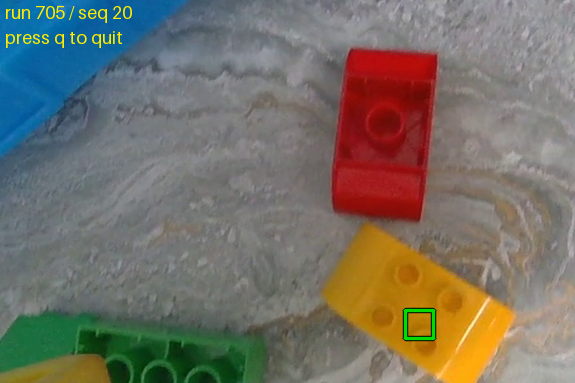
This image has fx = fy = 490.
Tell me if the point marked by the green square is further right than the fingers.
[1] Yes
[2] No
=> [1] Yes
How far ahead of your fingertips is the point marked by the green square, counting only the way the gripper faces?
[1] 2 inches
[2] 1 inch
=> [1] 2 inches
